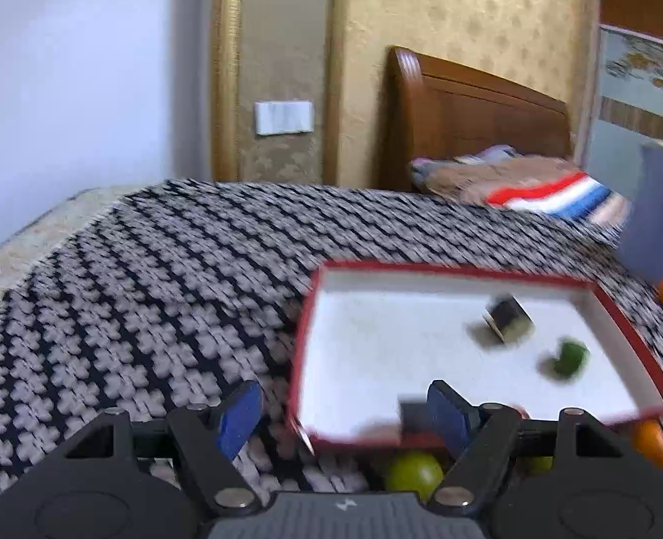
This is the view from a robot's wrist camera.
Tell me: the point at x=135, y=144 or the orange fruit seen at x=651, y=440, which is nearer the camera? the orange fruit seen at x=651, y=440
Estimate depth: the green fruit seen at x=413, y=470. I need it in m. Roughly is fine. about 0.18 meters
Tell me the distance from the viewpoint to the point at x=335, y=476. I need it in m. Roughly is fine. about 0.20 meters
